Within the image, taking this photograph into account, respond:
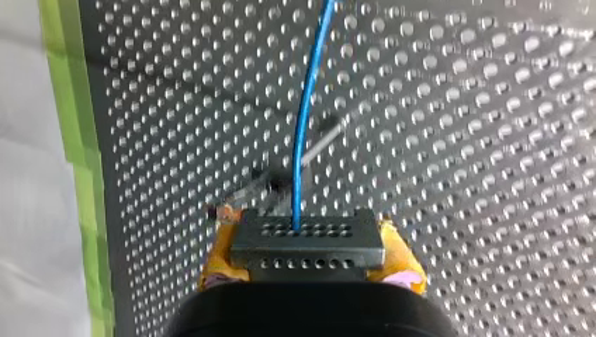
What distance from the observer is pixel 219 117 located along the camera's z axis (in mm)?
377

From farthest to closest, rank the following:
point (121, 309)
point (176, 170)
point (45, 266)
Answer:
point (45, 266)
point (121, 309)
point (176, 170)

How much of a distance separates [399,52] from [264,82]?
0.110 meters

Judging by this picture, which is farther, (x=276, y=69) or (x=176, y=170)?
(x=176, y=170)

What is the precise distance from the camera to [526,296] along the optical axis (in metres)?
0.341

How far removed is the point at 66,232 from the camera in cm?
53.1

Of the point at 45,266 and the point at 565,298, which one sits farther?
the point at 45,266

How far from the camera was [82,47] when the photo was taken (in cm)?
40.1

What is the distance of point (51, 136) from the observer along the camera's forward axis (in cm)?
46.7

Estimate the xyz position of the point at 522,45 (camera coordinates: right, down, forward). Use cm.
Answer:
(14.2, -8.6, 27.2)

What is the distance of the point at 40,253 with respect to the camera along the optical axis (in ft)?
1.900

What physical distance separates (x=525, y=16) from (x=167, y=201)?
351 millimetres

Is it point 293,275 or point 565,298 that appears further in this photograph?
point 565,298

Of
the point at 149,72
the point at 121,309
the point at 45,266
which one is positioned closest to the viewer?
the point at 149,72

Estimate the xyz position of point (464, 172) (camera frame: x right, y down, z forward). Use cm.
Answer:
(12.3, -0.6, 31.8)

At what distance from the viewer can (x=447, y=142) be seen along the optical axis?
1.026ft

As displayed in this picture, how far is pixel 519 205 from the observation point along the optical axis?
1.025ft

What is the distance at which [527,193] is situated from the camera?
30.7 cm

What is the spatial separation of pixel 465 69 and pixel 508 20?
0.038 metres

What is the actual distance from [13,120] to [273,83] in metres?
0.331

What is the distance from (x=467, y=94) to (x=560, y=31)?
0.211ft

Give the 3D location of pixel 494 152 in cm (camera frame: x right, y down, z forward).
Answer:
(13.9, -2.0, 30.4)

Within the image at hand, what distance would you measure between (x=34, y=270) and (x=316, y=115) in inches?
19.92
